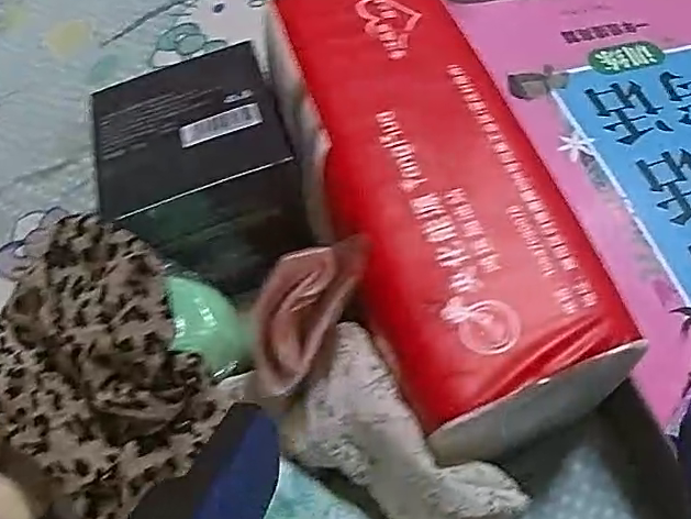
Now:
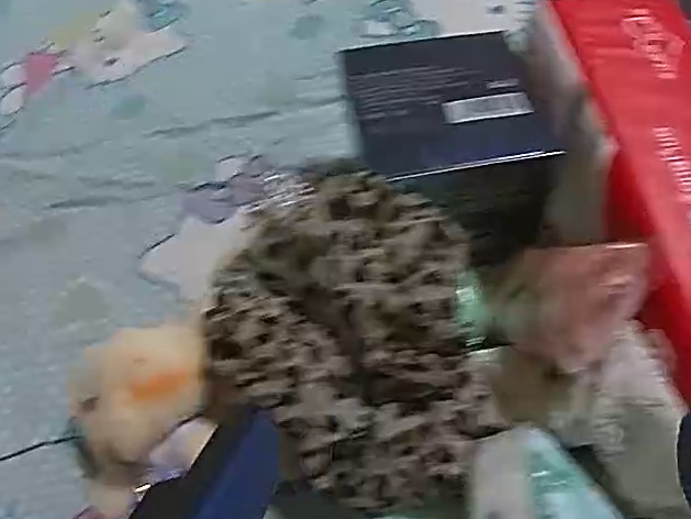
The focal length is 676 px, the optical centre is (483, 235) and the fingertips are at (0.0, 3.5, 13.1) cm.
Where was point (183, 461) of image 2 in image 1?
out of view
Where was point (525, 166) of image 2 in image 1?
[258, 179]
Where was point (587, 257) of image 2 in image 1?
[284, 269]
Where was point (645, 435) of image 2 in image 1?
[383, 453]
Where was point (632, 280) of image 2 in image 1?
[323, 288]
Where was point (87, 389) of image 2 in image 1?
out of view
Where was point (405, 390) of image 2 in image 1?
[138, 428]
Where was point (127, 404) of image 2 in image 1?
out of view
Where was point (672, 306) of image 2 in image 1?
[392, 307]
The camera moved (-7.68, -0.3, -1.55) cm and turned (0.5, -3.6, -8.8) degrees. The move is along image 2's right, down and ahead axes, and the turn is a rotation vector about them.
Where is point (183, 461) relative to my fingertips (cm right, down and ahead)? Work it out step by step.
Same point in image 1: out of view, so can't triangulate
Depth ≈ 19.7 cm
Right of the camera ≈ -9.8 cm
Down from the camera ≈ 7.4 cm
From the fingertips = (right, down, depth) - fingertips = (-9.8, 7.4, 19.7) - (0.0, 3.5, 13.1) = (-9.8, 3.9, 6.6) cm
Would the fingertips close on that exact spot? no
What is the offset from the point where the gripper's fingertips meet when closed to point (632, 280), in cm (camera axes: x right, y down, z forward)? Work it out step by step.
Same point in image 1: (323, 288)
Lens distortion: small
Without the rotation = (323, 288) rotated by (-0.5, 3.6, 8.8) degrees = (360, 272)
Parallax in x = 360 - 632 = -272 px
Pixels from centre = 360 - 483 = -123 px
Depth = (focal length · move right - pixels from centre · move ahead) / parallax = (676 · (-7.68) - (-123) · (-1.55)) / (-272) = (-5191.68 - 190.65) / (-272) = -5382.33 / (-272) = 19.8 cm
Right of the camera = (x - centre x) · depth / focal length = (632 - 483) · 19.8 / 676 = 4.4 cm
Down from the camera = (y - centre y) · depth / focal length = (280 - 235) · 19.8 / 676 = 1.3 cm
From the fingertips = (right, down, depth) - fingertips = (4.4, 1.3, 19.8) - (0.0, 3.5, 13.1) = (4.4, -2.2, 6.7) cm
Would the fingertips close on that exact spot? no
